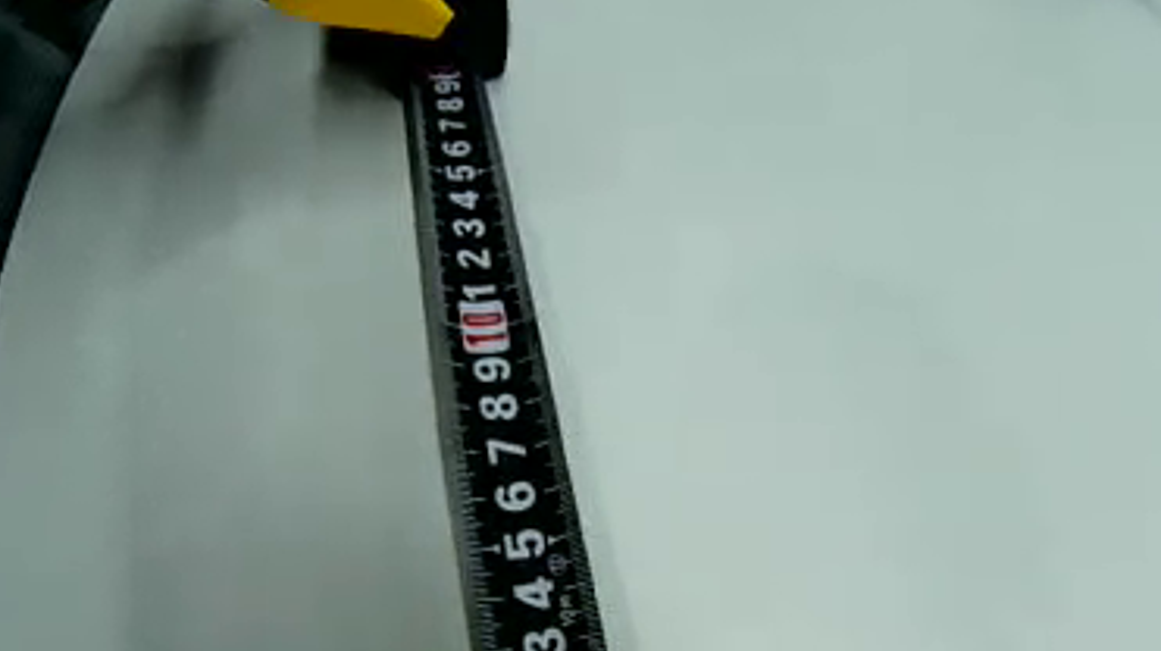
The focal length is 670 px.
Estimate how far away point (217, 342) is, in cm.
15.9
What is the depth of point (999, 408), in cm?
14.4
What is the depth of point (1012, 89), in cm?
18.3
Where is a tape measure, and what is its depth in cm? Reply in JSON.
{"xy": [530, 599], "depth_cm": 11.3}
